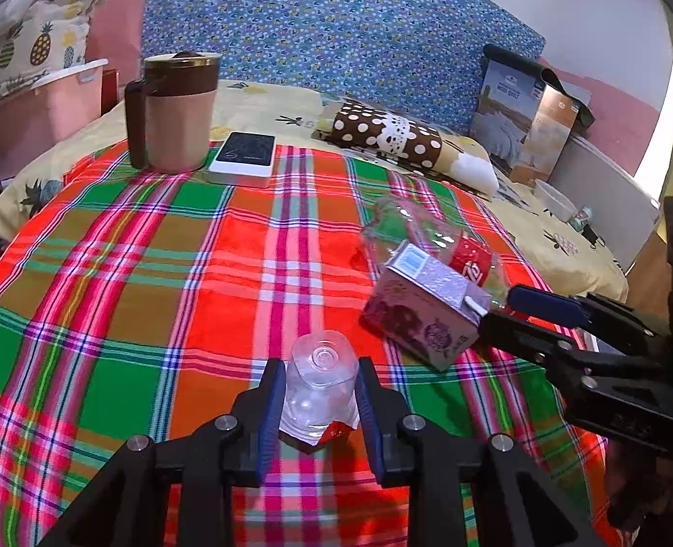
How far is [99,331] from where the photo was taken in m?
0.13

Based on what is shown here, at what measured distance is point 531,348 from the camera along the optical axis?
0.11 m

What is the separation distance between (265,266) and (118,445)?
0.496ft

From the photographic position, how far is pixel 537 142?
966mm

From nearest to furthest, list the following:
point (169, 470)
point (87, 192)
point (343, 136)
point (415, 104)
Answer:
point (169, 470), point (87, 192), point (343, 136), point (415, 104)

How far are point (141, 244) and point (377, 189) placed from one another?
257mm

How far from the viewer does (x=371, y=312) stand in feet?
0.61

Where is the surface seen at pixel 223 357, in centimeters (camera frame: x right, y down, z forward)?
(-6.1, 4.6, 15.0)

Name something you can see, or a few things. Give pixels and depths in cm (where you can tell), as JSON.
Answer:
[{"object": "clear plastic cup", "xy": [321, 387]}, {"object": "lidded mug", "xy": [177, 111], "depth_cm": 23.2}, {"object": "phone", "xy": [244, 157], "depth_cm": 31.6}, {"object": "plaid tabletop", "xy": [131, 288], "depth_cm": 16.1}]

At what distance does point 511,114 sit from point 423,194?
1086mm

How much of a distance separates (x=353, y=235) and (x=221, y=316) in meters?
0.14

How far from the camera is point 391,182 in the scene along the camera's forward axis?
0.36 metres

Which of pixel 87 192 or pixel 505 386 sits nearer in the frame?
pixel 505 386

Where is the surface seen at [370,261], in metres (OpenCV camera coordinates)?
(0.027, -0.010, 0.243)

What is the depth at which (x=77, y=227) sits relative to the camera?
7.09 inches

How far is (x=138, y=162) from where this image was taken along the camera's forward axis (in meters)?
0.23

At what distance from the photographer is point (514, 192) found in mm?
945

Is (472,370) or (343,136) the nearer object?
(472,370)
